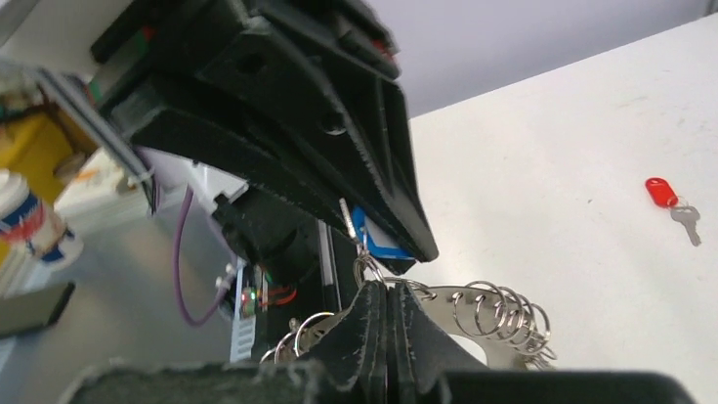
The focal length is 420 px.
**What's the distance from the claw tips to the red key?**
43.6 cm

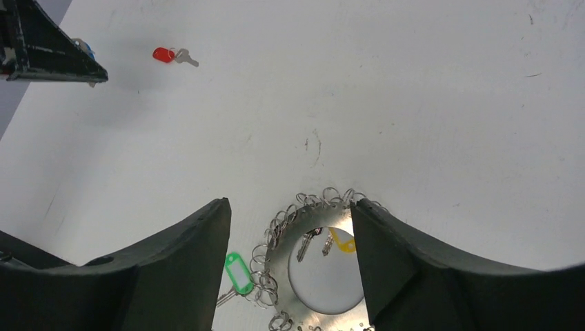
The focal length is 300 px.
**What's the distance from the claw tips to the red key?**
43.6 cm

